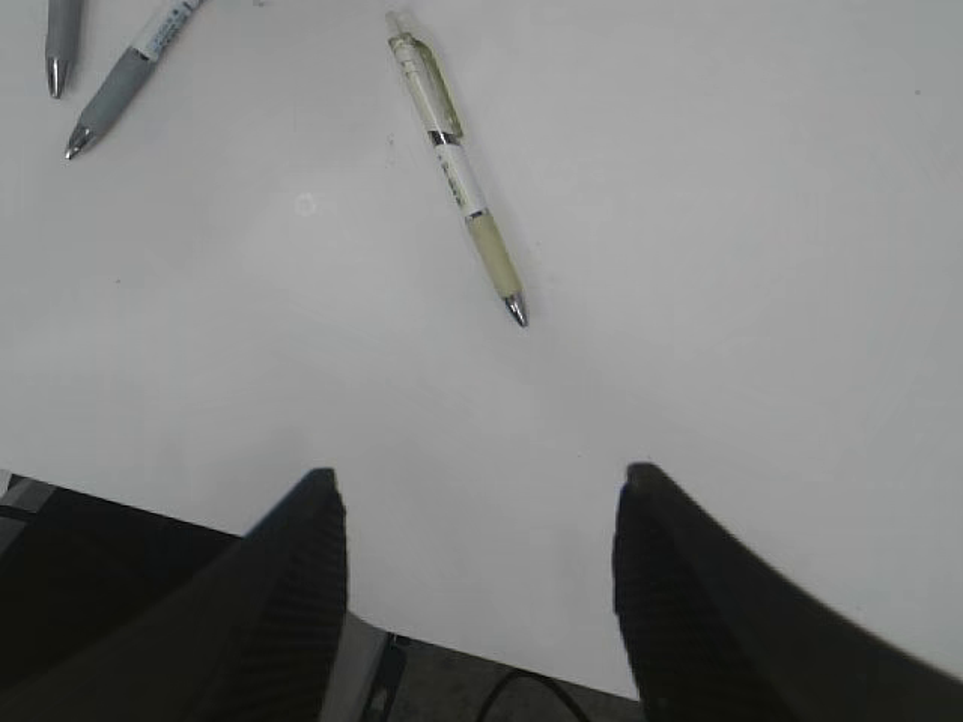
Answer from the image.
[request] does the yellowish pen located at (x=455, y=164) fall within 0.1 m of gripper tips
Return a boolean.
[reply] false
